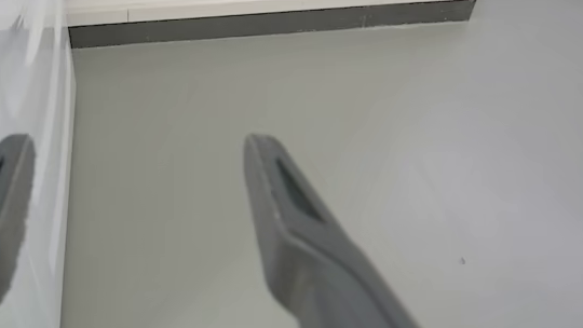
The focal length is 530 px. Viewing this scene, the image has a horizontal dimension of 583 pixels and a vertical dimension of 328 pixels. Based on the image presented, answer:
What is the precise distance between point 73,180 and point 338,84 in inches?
16.93

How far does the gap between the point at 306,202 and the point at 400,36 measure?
92.9 cm

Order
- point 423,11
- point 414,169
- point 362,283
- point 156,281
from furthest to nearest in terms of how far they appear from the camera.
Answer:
point 423,11, point 414,169, point 156,281, point 362,283

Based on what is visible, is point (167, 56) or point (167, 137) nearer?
point (167, 137)

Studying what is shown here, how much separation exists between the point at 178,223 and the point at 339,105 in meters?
0.321

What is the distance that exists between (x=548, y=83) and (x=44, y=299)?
2.630 ft

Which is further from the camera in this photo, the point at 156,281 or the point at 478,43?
the point at 478,43

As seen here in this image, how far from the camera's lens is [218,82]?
0.840 m

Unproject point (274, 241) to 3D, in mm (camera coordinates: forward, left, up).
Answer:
(94, 3, -13)

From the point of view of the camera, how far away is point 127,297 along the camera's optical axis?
55.9 cm

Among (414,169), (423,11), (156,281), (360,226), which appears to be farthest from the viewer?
(423,11)

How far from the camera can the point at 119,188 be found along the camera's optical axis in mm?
664

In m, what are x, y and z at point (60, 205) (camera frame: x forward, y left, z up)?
(0.552, 0.248, -0.048)

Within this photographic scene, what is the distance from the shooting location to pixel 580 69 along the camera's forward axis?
962mm

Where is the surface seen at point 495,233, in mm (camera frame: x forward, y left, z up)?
(702, -222, -77)

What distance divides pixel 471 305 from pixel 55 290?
0.421 m

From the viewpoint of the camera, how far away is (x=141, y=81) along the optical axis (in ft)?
2.702

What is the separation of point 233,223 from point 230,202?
3.3 centimetres

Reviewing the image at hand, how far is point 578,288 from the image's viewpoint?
2.178 feet

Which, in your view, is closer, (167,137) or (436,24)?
(167,137)

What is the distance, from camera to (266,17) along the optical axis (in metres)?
0.919

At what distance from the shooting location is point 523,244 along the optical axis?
69.6 cm

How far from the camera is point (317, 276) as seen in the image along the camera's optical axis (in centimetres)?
8.7
